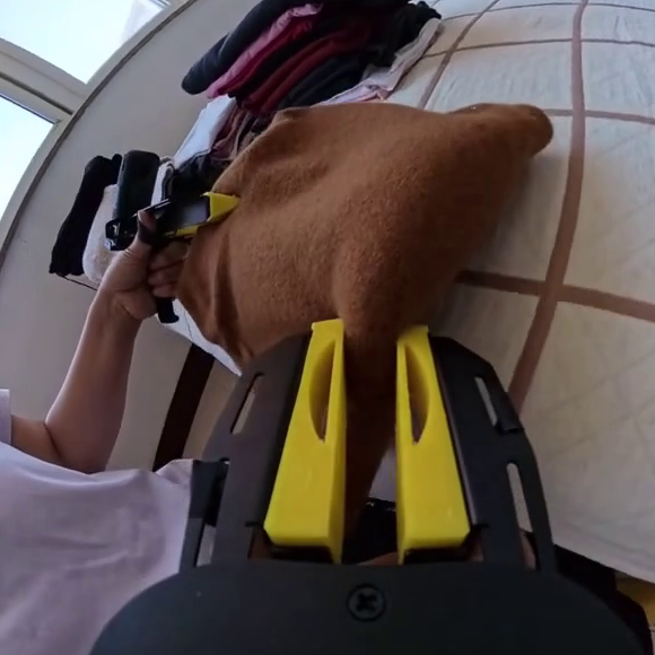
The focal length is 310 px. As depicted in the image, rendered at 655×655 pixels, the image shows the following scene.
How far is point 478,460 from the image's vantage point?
0.213ft

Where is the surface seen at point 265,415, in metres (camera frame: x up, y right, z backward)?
(-0.023, -0.017, -0.084)

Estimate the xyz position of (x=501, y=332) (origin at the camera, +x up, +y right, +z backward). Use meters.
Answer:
(-0.001, 0.101, -0.165)

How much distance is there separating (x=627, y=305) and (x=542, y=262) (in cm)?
5.7

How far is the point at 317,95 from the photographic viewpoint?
396 mm

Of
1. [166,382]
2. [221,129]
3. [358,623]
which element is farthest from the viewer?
[166,382]

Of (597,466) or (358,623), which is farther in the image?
(597,466)

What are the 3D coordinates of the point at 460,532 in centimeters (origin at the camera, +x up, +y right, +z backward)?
(-4.2, 2.6, -5.2)

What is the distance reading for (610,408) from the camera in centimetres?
11.1

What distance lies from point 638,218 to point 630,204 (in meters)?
0.012

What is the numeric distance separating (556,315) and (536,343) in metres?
0.020

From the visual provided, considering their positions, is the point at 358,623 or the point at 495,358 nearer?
the point at 358,623

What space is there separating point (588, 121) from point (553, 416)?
0.773ft

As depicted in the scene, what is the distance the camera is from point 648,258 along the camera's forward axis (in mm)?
117

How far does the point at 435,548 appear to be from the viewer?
0.053m

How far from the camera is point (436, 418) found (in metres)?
0.077

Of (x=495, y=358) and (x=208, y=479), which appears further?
(x=495, y=358)

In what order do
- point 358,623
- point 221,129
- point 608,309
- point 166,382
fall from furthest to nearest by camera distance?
1. point 166,382
2. point 221,129
3. point 608,309
4. point 358,623

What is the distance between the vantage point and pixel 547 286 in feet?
0.508

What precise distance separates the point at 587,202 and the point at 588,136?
0.243 feet

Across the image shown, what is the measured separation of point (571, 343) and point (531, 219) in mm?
90

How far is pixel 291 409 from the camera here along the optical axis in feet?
0.278

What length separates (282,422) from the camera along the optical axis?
0.081m
